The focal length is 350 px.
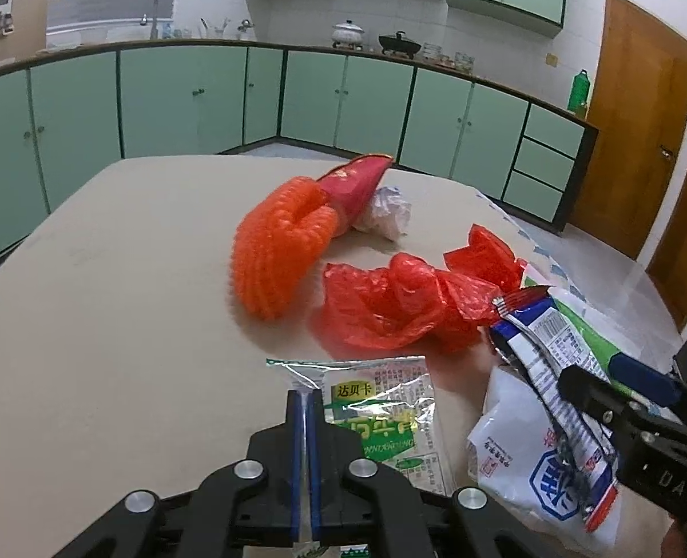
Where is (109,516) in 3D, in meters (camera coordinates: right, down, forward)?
(-0.048, 0.050, 0.049)

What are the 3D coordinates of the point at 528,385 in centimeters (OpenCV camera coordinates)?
(9.4, 5.0, 15.2)

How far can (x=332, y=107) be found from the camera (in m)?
2.199

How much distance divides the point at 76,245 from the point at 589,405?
37.7 cm

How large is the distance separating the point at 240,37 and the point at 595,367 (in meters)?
2.941

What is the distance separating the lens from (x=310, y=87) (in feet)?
7.136

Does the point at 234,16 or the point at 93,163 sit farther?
the point at 234,16

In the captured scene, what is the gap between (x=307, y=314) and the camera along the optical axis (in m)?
0.220

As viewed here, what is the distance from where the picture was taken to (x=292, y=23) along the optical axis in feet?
7.805

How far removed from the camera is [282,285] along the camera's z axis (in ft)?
0.612

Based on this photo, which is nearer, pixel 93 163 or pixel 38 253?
pixel 38 253

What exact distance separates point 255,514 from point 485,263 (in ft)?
0.714

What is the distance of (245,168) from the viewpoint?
0.425 meters

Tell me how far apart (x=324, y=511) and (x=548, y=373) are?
14.0cm

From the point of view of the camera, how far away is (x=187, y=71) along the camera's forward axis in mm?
1442

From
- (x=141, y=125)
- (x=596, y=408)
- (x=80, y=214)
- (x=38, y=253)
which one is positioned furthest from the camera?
(x=141, y=125)

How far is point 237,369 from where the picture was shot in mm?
175
